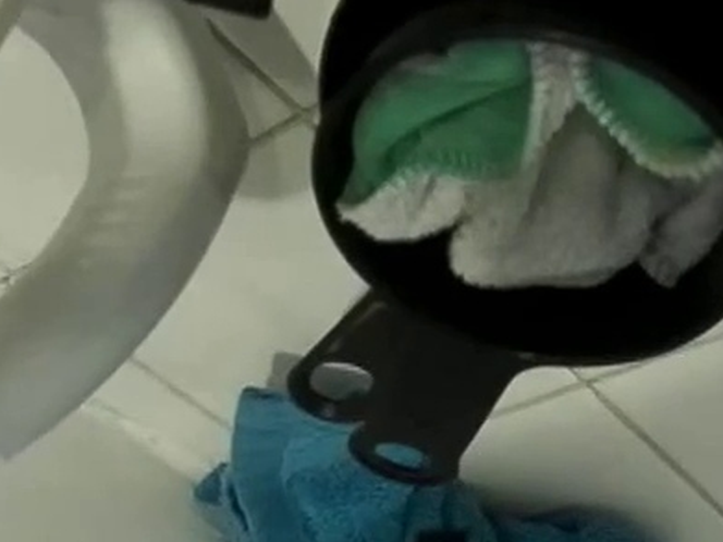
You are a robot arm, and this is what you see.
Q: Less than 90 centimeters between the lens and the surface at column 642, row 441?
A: Yes.
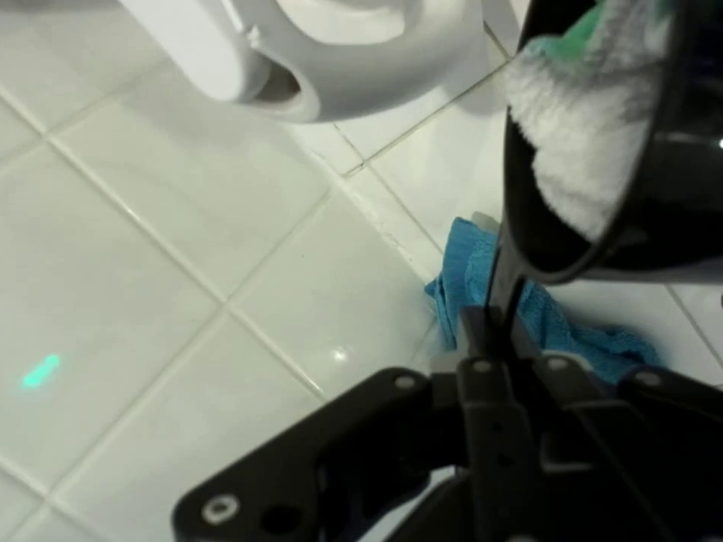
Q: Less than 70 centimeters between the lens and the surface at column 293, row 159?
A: Yes.
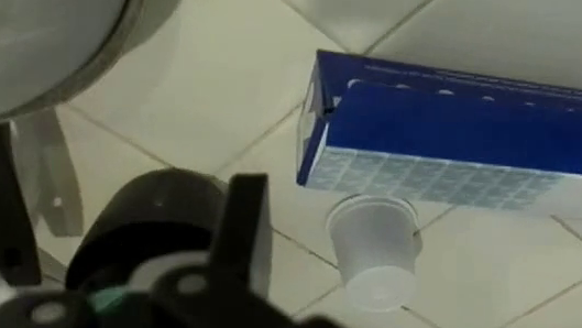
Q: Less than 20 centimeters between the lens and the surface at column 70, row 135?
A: No.
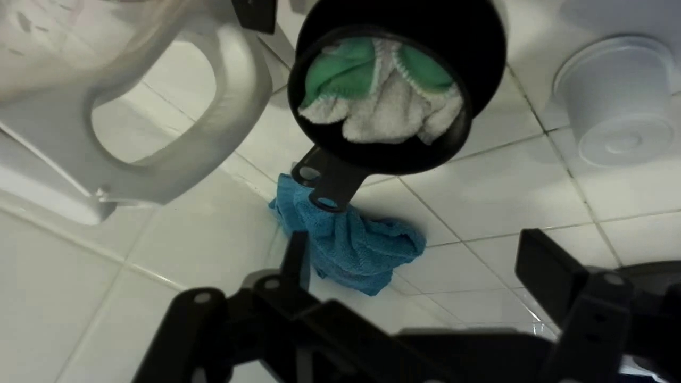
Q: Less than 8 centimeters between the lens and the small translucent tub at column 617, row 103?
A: No.
